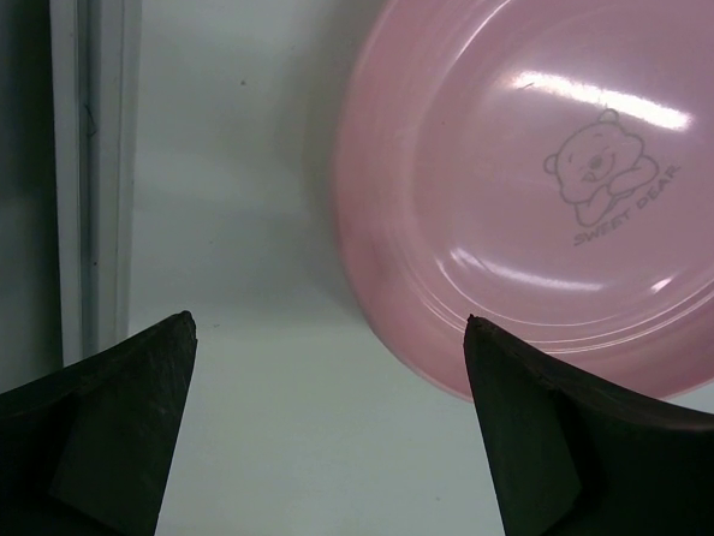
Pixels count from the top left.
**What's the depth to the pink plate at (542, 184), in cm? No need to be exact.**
About 17 centimetres.

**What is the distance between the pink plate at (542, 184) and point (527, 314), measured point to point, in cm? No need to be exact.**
About 6 centimetres.

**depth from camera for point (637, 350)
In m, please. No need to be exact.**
About 0.21 metres.

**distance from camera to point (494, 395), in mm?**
About 118 millimetres.

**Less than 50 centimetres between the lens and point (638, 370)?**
Yes.

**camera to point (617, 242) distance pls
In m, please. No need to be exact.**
About 0.19 metres.

